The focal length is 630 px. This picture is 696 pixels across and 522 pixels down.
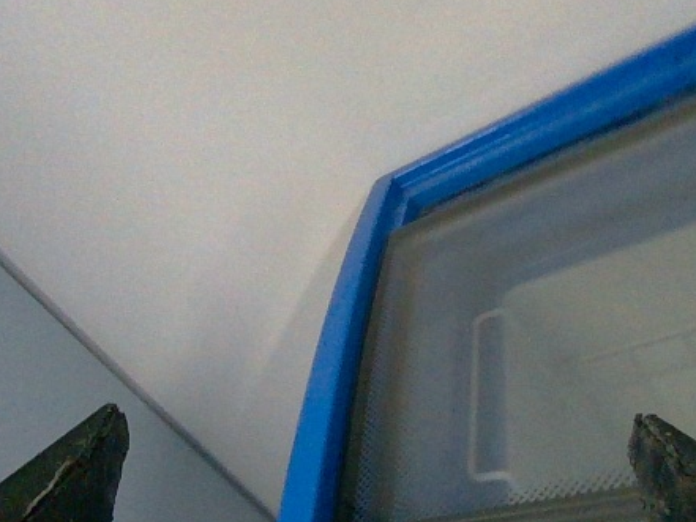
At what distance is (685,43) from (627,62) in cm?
3.5

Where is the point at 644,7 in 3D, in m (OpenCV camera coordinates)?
(0.191, -0.163, 0.423)

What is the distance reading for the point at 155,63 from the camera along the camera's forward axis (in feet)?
1.566

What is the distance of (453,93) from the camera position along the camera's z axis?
0.467 metres

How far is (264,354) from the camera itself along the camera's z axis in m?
0.639

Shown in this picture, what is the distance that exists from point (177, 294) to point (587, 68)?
402 millimetres

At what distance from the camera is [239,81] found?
1.560ft

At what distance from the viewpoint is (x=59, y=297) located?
633mm

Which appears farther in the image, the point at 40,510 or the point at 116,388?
the point at 116,388

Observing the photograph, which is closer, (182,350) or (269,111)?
(269,111)

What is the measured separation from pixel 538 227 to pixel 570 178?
4.5 cm

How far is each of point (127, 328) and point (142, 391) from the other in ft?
0.311

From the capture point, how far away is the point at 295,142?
0.499 metres

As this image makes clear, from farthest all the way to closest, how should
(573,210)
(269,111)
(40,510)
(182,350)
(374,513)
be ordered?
(182,350), (269,111), (573,210), (374,513), (40,510)

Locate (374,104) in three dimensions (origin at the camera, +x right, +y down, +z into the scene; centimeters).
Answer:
(1.9, -11.5, 47.7)

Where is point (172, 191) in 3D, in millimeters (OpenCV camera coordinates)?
(-150, -59, 538)

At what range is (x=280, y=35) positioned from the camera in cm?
45.4

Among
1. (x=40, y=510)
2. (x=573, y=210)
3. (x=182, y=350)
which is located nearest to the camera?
(x=40, y=510)

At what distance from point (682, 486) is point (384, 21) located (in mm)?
406

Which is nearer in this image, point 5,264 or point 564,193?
point 564,193

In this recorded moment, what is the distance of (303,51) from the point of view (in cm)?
45.9

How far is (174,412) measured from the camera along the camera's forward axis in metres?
0.713

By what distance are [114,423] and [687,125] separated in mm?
388
